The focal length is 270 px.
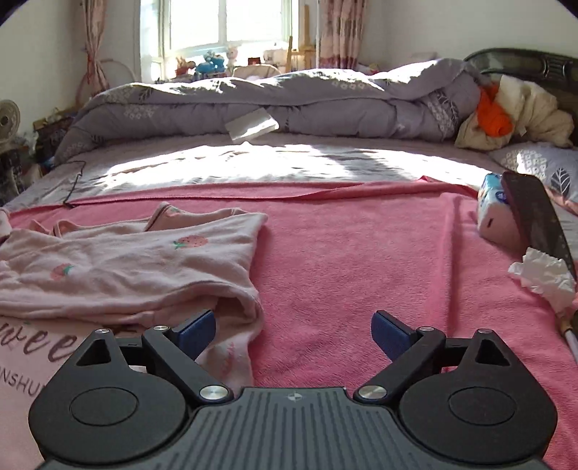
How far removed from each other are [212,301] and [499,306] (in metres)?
0.239

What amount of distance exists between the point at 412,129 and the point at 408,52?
144.9cm

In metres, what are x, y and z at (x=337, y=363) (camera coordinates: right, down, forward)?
(0.027, 0.070, 0.154)

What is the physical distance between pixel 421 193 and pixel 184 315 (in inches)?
16.08

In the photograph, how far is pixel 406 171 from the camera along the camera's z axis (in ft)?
1.767

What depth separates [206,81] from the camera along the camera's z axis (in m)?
0.826

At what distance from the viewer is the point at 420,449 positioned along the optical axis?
3.7 cm

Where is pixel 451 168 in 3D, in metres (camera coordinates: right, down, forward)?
(0.388, -0.200, 0.569)

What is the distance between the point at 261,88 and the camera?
2.623ft

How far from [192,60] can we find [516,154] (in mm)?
3036

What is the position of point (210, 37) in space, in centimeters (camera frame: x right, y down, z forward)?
(-94.6, -237.0, 223.1)

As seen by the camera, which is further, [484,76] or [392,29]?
[392,29]

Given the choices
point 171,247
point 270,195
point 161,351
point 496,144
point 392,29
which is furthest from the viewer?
point 392,29

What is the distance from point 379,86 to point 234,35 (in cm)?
250.6

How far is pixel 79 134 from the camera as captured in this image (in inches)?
29.49

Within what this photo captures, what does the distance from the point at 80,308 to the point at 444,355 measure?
235 mm

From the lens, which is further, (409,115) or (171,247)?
(409,115)

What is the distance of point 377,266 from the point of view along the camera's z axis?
0.246 m

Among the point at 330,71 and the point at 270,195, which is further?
the point at 330,71

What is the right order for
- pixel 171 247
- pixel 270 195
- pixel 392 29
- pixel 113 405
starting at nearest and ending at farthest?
1. pixel 113 405
2. pixel 171 247
3. pixel 270 195
4. pixel 392 29

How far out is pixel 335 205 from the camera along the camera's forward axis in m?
0.372

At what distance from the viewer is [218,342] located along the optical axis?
15.3 centimetres

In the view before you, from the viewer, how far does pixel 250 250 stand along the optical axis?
0.755 feet
